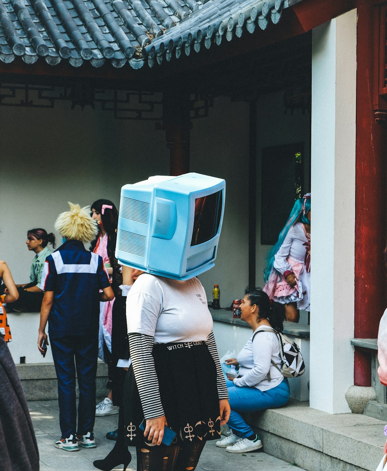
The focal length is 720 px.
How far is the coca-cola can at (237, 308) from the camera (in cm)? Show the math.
Opposite edges: (237, 299), (236, 318)
Actual size ~ 19.1 cm
Size in the image = sqrt((237 - 236)**2 + (318 - 299)**2) = 19 px
Depth = focal length * actual size / size in the image = 720 * 19.1 / 19 = 723.8 cm
